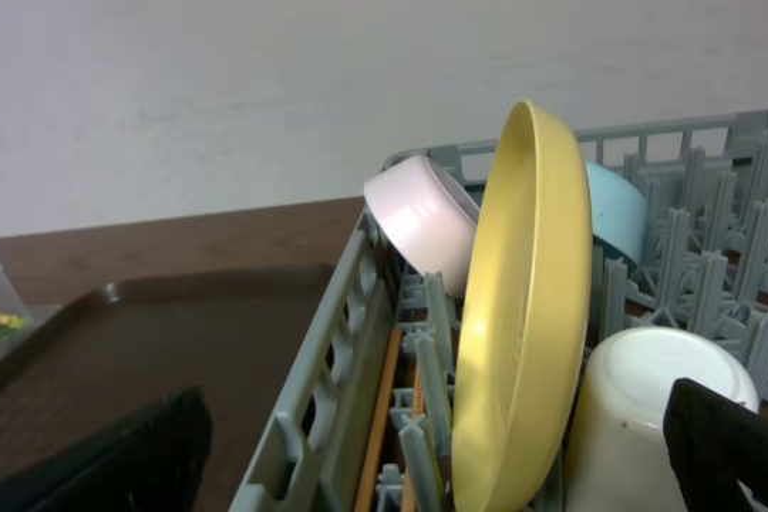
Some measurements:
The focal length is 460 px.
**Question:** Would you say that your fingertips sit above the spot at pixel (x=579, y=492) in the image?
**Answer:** Yes.

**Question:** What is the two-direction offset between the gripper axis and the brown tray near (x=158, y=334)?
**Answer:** You'd move 24.9 cm left and 17.1 cm down.

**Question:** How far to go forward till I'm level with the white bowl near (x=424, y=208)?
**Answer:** 22.5 cm more.

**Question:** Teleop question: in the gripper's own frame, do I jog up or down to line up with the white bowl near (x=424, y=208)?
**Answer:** Shift down.

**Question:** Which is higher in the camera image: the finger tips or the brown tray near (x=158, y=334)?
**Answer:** In the camera image, the brown tray near (x=158, y=334) appears higher than the finger tips.

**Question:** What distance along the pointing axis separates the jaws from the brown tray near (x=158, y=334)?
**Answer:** Something like 27.8 cm.

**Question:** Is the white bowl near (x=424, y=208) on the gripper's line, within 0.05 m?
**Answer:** Yes

